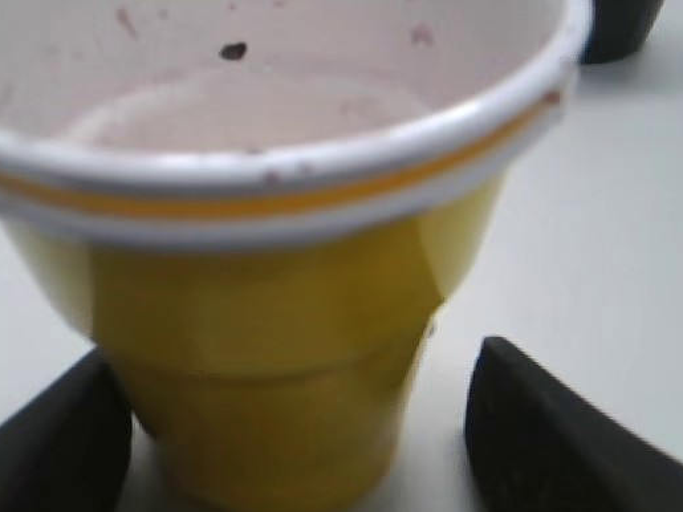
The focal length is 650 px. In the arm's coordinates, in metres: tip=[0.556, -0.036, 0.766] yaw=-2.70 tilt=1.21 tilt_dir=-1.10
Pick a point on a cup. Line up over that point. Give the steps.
Cup: pixel (267, 300)
Where the gripper would land: (305, 431)
Error right in the picture ≈ -0.001 m
Error up in the picture ≈ -0.022 m, ignoring height (the point only appears above the landing spot because of the viewpoint)
Picture right, in the arm's axes = (cos(yaw), sin(yaw)) = (cos(-2.70), sin(-2.70)) = (-0.904, -0.427)
Picture up, in the arm's axes = (-sin(yaw), cos(yaw)) = (0.427, -0.904)
Move = error right · picture right + error up · picture up = -0.001 · (-0.904, -0.427) + (-0.022) · (0.427, -0.904) = (-0.008, 0.020) m
New position = tip + move = (0.556, -0.036) + (-0.008, 0.020) = (0.548, -0.016) m
Distance to move = √((-0.008)² + 0.020²) = 0.022 m
Already lined up (within 0.02 m)? 0.022 ≥ 0.02, so no
